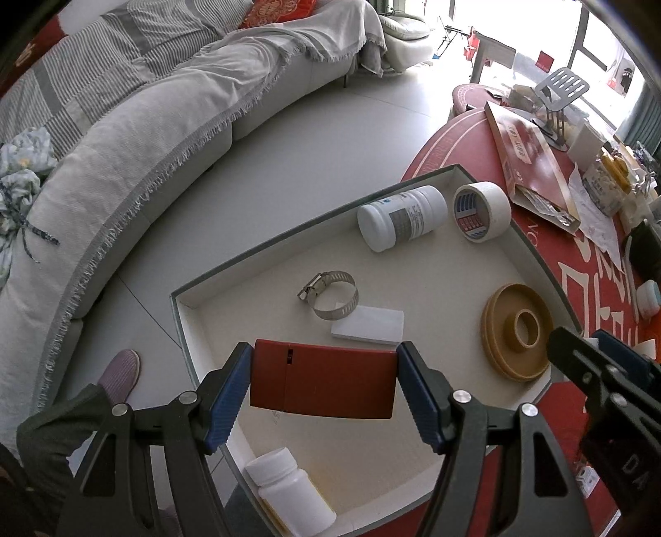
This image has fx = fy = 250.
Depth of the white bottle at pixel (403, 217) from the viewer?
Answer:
180 mm.
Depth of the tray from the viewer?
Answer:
139 mm.
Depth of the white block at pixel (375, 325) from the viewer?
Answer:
171 mm.
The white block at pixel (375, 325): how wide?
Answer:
24 mm.
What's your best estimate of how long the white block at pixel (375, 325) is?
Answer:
46 mm.
